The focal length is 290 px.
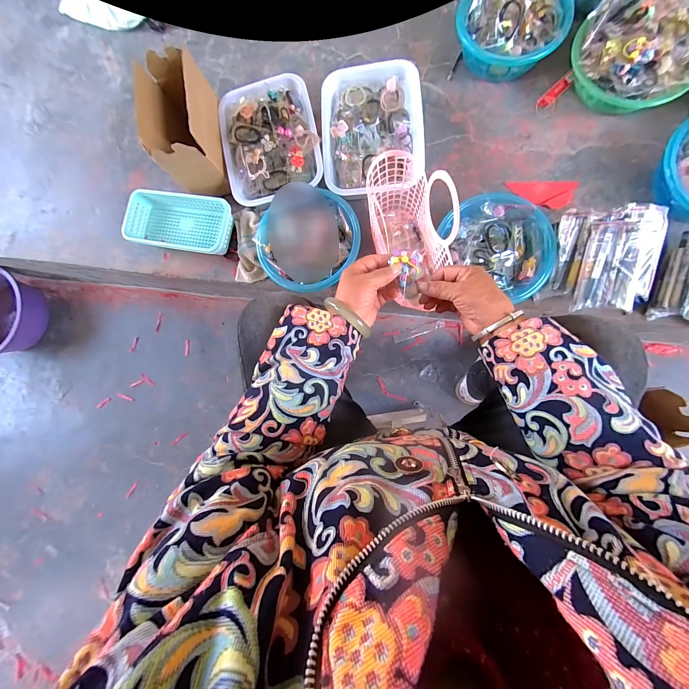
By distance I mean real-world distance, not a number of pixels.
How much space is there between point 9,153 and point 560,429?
1420 millimetres

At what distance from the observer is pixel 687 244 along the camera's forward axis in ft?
1.839

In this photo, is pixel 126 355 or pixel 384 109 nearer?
pixel 384 109

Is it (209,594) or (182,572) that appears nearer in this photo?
(209,594)

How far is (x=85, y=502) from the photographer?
0.923 meters

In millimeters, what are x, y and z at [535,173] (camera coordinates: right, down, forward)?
(429, -386, 651)

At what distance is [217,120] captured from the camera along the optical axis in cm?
65.4

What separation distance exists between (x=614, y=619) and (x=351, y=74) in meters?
0.909

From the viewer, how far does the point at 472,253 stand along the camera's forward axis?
599mm

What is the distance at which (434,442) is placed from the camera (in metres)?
0.283

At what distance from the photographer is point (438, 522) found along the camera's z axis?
16.1cm

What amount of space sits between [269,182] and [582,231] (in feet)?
2.072

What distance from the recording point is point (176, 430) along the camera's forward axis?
35.10 inches

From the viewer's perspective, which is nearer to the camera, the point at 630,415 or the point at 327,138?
the point at 630,415

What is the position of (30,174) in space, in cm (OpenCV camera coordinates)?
(-87.7, -47.6, 81.0)

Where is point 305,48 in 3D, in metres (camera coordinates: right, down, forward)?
(-0.099, -0.751, 0.735)

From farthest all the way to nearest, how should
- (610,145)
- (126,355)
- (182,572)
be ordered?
(126,355)
(610,145)
(182,572)

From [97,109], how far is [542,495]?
125.6 cm

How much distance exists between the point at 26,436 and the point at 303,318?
1.233 metres

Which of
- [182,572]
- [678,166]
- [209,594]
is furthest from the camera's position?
[678,166]

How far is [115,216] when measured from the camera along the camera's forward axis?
75.7cm

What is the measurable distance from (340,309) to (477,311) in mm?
166

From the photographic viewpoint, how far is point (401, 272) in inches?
15.48
